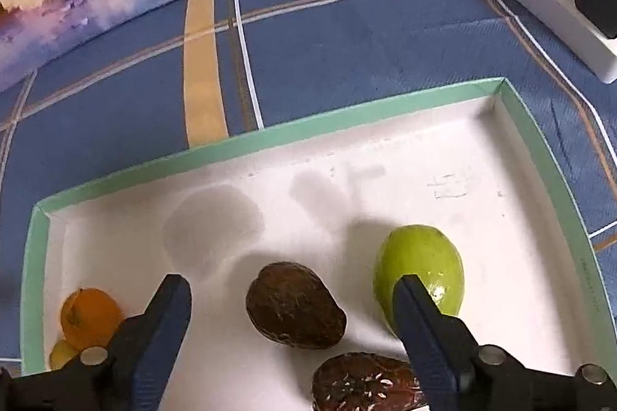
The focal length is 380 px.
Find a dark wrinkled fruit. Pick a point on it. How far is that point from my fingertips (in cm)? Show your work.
Where the fingertips would meet: pixel (292, 287), depth ~ 12.9 cm
Dark wrinkled fruit: pixel (289, 304), depth ~ 14.9 cm
Forward = object depth - fingertip depth = 14.9 - 12.9 = 2.0 cm
Right of the fingertips ~ -0.1 cm
Down from the fingertips ~ 1.2 cm
Straight-line distance = sqrt(forward**2 + right**2 + down**2) = sqrt(2.0**2 + (-0.1)**2 + 1.2**2) = 2.3 cm
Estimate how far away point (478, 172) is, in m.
0.18
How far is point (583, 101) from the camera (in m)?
0.18
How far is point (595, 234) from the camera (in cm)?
15.2
